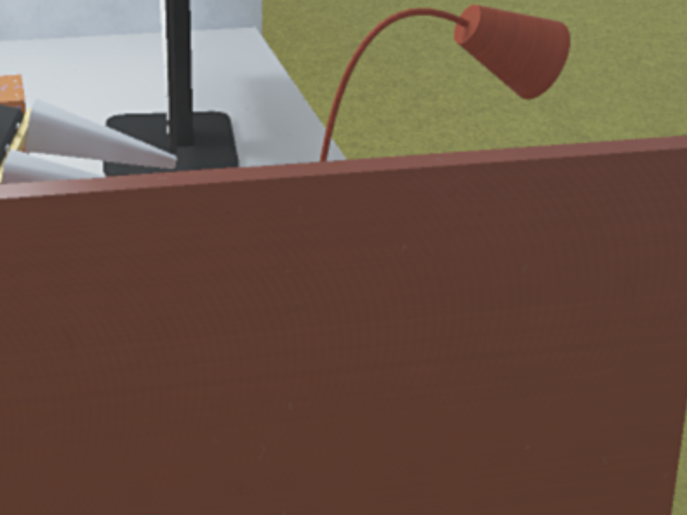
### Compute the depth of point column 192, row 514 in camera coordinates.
2.7 feet

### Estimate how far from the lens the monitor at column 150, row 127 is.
5.7 feet

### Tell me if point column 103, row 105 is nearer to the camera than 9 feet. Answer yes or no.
Yes

